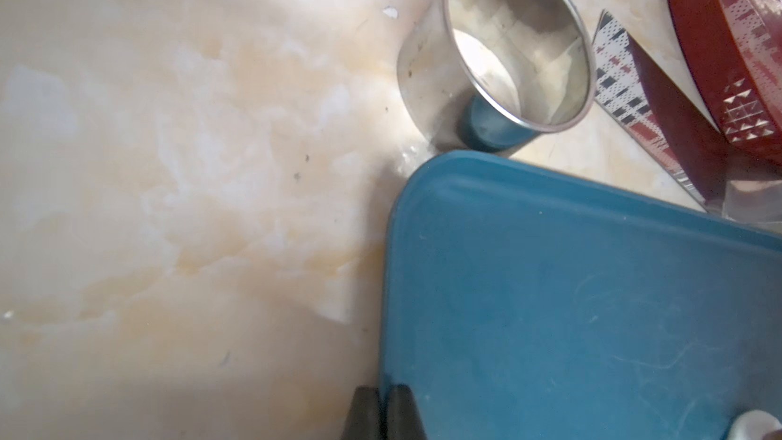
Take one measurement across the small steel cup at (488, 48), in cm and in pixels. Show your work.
Real size: about 7.7 cm
Edges: (399, 84), (577, 13)
Size in pixels = sqrt((577 - 399)^2 + (84 - 13)^2) = 192 px
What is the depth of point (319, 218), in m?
0.11
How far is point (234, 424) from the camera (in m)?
0.09
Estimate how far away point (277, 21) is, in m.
0.12
